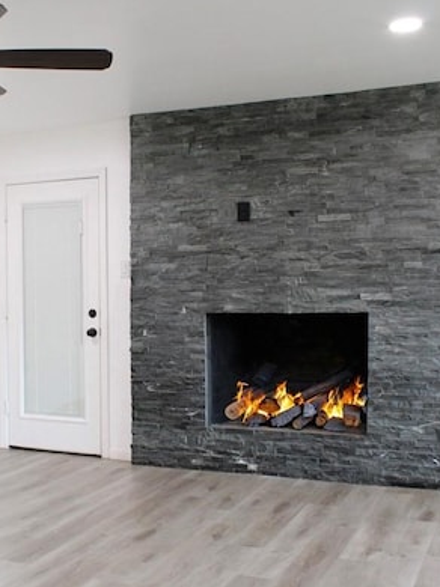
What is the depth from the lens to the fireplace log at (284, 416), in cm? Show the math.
Edges: (269, 422), (303, 407)
True size parallel to the image plane ≈ 24.6 cm
Size in the image = √((303 − 269)² + (422 − 407)²) = 37 px
Focal length ≈ 790 px
Depth = focal length × true size / size in the image = 790 × 24.6 / 37 = 525.2 cm
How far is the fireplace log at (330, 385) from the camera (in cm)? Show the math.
Edges: (303, 397), (353, 372)
True size parallel to the image plane ≈ 38.0 cm
Size in the image = √((353 − 303)² + (397 − 372)²) = 56 px
Depth = focal length × true size / size in the image = 790 × 38.0 / 56 = 536.1 cm
